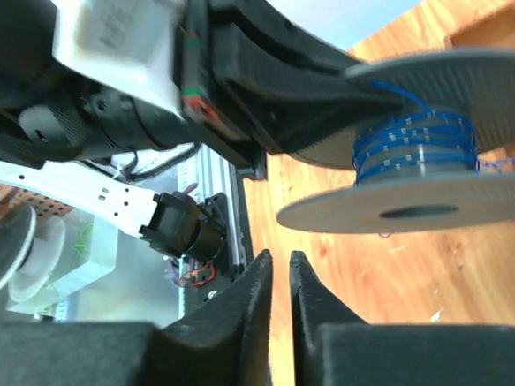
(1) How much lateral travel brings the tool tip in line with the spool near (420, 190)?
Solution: 7.1 cm to the right, roughly.
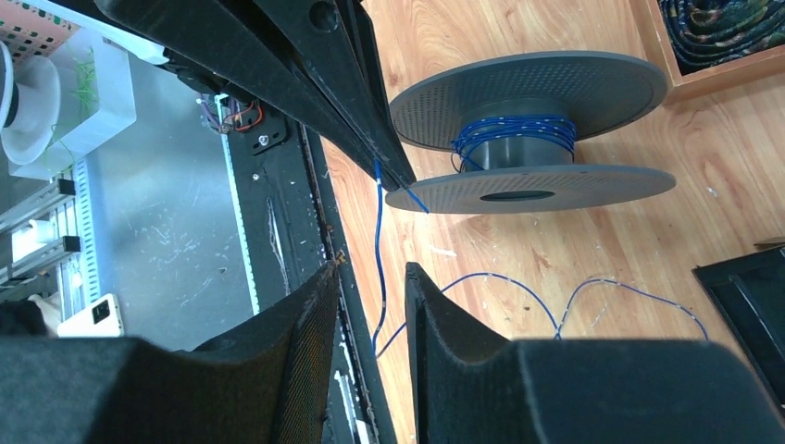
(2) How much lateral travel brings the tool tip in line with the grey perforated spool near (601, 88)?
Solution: 13.4 cm to the right, roughly.
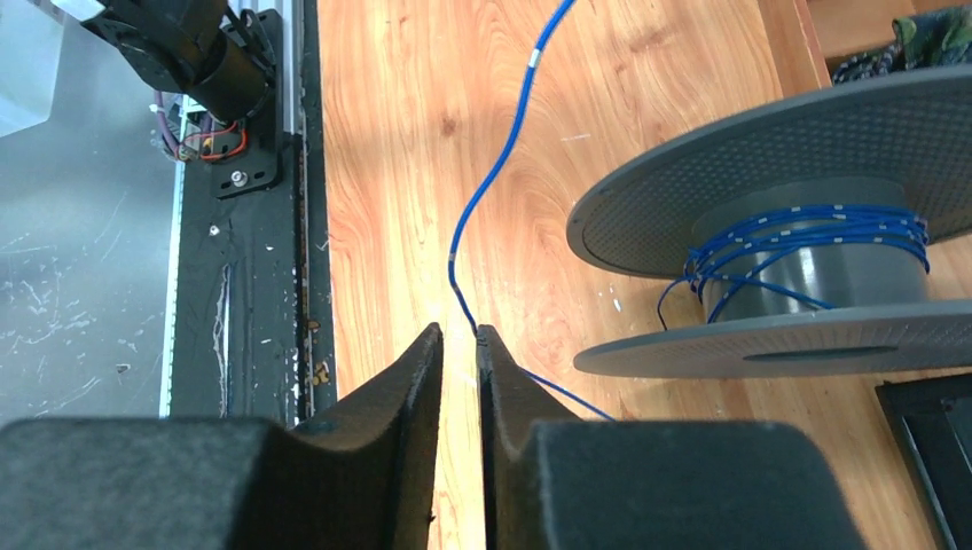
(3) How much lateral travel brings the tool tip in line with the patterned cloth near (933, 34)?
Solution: 24.7 cm to the right, roughly.
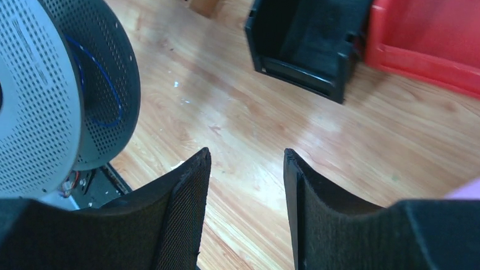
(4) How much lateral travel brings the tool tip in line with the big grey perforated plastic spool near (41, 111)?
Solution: 15.0 cm to the left, roughly.
